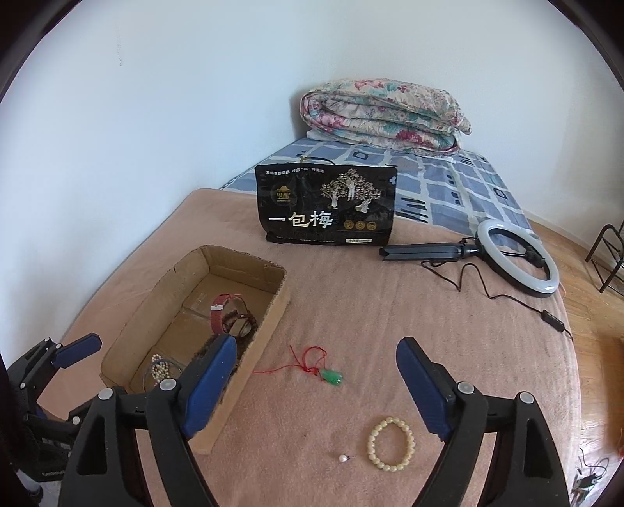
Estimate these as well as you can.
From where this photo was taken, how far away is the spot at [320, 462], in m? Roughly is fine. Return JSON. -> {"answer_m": 0.20}
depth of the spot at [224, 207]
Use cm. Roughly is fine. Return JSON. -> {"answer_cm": 54}
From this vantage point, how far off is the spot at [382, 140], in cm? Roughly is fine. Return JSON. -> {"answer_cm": 91}
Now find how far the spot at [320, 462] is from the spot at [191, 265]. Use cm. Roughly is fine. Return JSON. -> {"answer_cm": 33}
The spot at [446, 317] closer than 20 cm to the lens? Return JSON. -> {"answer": false}
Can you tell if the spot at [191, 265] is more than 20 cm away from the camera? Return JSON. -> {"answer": true}
